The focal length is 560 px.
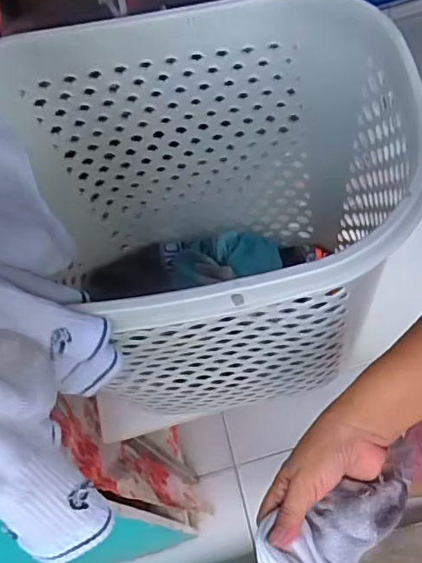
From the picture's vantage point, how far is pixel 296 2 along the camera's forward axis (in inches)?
20.75

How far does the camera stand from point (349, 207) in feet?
2.331

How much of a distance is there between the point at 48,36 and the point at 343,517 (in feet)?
1.662

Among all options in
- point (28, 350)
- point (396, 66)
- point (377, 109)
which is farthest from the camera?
point (377, 109)

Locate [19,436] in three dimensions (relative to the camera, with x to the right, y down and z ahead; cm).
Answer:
(-11.9, 9.8, 35.9)

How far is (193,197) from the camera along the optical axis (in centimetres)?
77.9

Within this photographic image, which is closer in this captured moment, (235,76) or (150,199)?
(235,76)

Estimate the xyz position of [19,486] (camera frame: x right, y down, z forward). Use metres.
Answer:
(-0.118, 0.129, 0.353)

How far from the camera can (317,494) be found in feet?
1.268

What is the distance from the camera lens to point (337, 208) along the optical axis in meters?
0.774

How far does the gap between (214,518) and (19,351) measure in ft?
3.190

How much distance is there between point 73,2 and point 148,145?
0.409m

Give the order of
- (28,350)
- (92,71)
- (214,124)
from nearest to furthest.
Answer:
(28,350)
(92,71)
(214,124)

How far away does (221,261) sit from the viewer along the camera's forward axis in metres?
0.762

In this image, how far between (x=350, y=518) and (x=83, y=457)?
16.77 inches

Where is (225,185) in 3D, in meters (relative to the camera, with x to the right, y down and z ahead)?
(0.022, -0.127, 0.756)

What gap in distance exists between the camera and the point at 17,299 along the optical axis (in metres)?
0.373

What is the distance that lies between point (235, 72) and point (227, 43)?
37 mm

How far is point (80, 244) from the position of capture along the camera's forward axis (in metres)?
0.830

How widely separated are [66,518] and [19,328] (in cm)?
13.0

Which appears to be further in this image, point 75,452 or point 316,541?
point 75,452

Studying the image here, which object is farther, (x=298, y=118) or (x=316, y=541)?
(x=298, y=118)

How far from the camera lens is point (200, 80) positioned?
617mm
